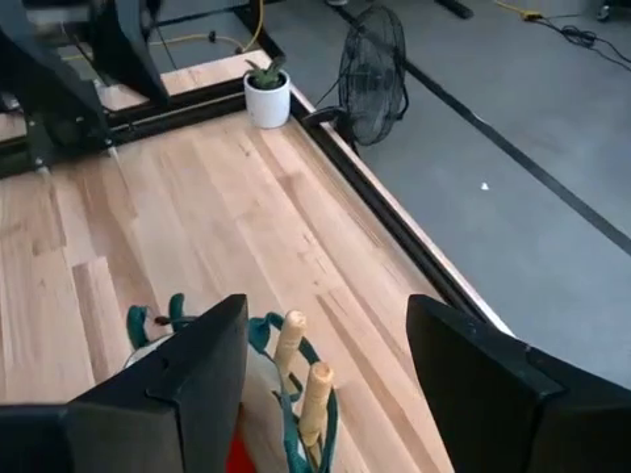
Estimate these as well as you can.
**Question:** Which has the lower depth value, pixel (67, 259) or pixel (430, 38)?
Options: pixel (430, 38) | pixel (67, 259)
**Answer:** pixel (67, 259)

**Question:** Check whether pixel (564, 225) lies at a greater depth than pixel (151, 225).
Options: No | Yes
**Answer:** Yes

**Question:** What depth does the camera see pixel (423, 411) at?
Options: 18 in | 34 in | 67 in | 129 in
**Answer:** 18 in

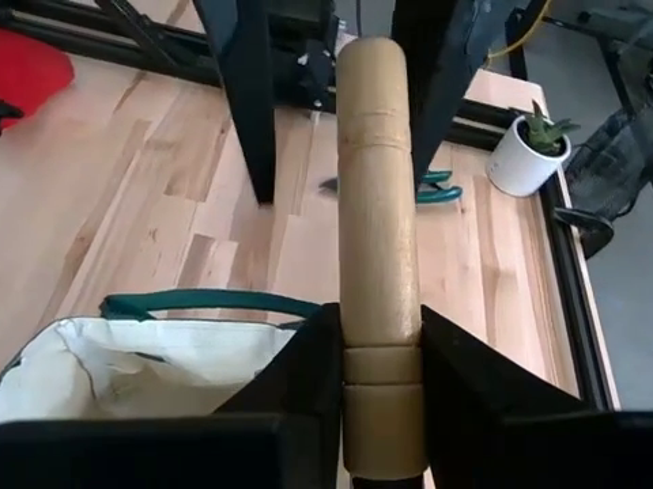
**Question:** Which has the lower depth value, pixel (440, 352) or pixel (316, 245)?
Options: pixel (440, 352) | pixel (316, 245)
**Answer:** pixel (440, 352)

**Question:** Check whether pixel (442, 203) lies at a greater depth than pixel (581, 368).
Options: No | Yes
**Answer:** Yes

**Question:** What depth does the camera see pixel (648, 205) at?
Options: 75 in | 135 in
**Answer:** 75 in

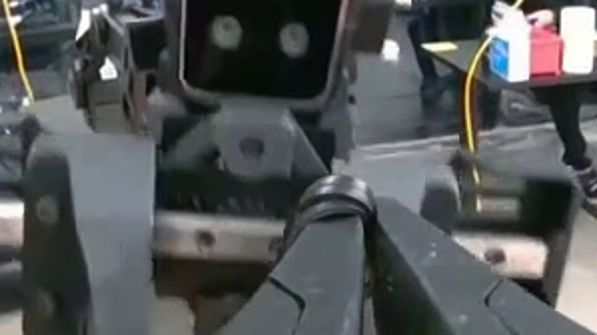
**Question:** Which has the lower depth value, pixel (252, 124) or pixel (560, 30)?
Options: pixel (252, 124) | pixel (560, 30)
**Answer:** pixel (252, 124)

**Question:** Check whether pixel (50, 170) lies at a greater depth than pixel (234, 56).
Options: Yes | No
**Answer:** No

**Question:** What depth does the camera see pixel (326, 208) at?
Options: 4 in | 8 in
**Answer:** 4 in

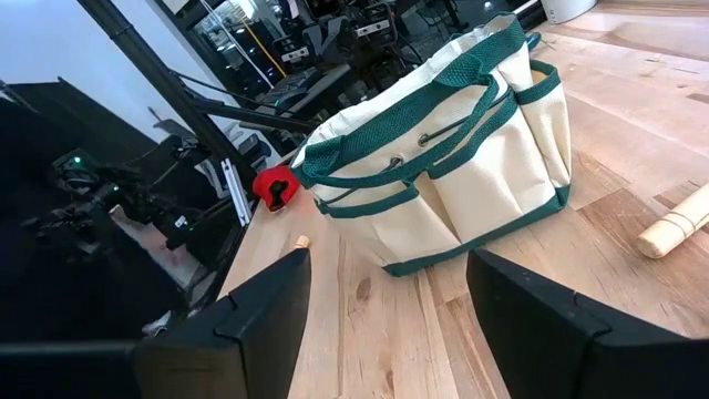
**Question:** Which has the lower depth value, pixel (398, 296) or pixel (509, 351)?
Options: pixel (509, 351) | pixel (398, 296)
**Answer:** pixel (509, 351)

**Question:** Check whether pixel (270, 70) lies at a greater depth than pixel (521, 85).
Options: No | Yes
**Answer:** Yes

**Question:** What depth does the camera see pixel (83, 114) at?
Options: 105 in | 213 in
**Answer:** 105 in

